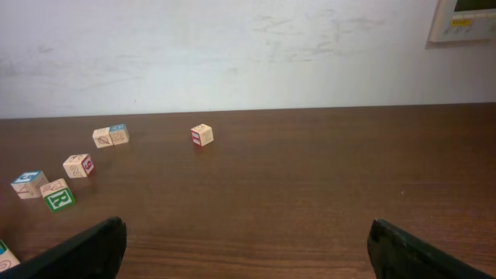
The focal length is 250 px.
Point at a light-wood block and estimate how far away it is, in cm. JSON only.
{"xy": [32, 179], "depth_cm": 38.2}
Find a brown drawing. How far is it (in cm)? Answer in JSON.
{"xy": [73, 167], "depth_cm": 41.8}
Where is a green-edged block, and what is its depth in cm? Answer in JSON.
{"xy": [59, 200], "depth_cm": 35.9}
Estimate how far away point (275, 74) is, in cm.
59.7
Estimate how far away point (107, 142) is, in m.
0.516
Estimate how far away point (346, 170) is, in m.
0.400
